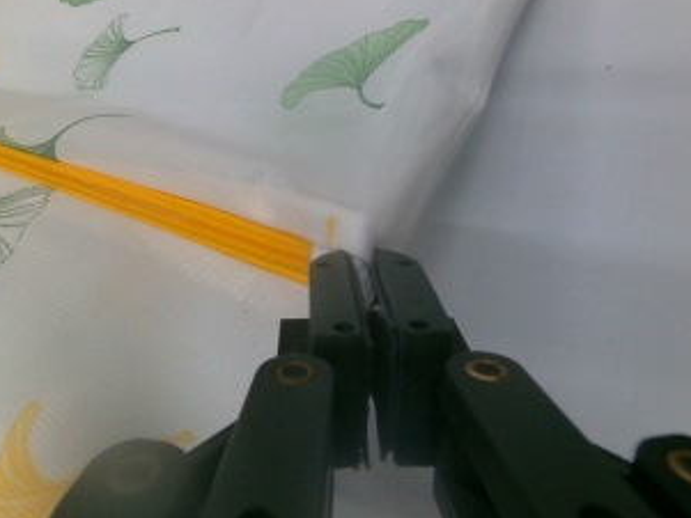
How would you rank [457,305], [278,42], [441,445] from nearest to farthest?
[441,445] < [457,305] < [278,42]

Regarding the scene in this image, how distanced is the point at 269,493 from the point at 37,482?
148 millimetres

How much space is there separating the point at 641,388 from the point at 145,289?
0.151 metres

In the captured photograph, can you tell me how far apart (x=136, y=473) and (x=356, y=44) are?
0.181 metres

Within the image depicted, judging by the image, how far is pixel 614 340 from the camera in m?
0.130

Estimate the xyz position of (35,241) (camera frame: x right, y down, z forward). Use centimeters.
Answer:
(-12.6, -0.7, 19.5)

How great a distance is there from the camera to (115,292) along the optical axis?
175mm

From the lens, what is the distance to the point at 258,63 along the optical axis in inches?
8.37

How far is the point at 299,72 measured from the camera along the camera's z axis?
0.662 feet

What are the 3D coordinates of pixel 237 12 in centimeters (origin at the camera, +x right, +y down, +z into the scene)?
(-5.1, -11.7, 23.3)

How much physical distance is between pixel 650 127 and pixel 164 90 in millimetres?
192

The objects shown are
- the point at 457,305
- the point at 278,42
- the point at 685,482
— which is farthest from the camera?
the point at 278,42

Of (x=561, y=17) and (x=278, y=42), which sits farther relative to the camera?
(x=278, y=42)

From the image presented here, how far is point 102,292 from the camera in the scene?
177mm

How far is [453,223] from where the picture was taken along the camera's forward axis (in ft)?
0.508

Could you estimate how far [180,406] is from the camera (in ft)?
0.489

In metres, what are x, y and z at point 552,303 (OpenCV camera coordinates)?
(0.056, 0.012, 0.138)

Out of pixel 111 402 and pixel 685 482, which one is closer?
pixel 685 482

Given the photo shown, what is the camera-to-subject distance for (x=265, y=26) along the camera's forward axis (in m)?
0.221

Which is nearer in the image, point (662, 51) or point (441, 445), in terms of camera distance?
point (441, 445)

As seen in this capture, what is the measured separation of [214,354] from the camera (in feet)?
0.502

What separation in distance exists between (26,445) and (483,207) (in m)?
0.170

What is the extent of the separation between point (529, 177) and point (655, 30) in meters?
0.063
